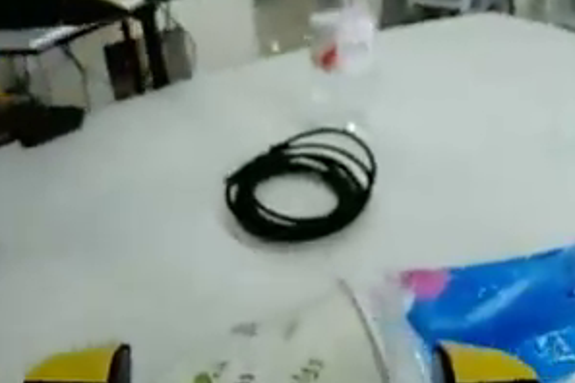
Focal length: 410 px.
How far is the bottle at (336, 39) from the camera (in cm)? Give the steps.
Physical size ≈ 5.7 cm
Endpoints: (310, 39), (372, 39)
Size in the image = 372 - 310 = 62 px
Depth = focal length * physical size / size in the image = 410 * 5.7 / 62 = 37.7 cm
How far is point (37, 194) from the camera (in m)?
0.359
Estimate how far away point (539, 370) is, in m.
0.145
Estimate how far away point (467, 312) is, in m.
0.157
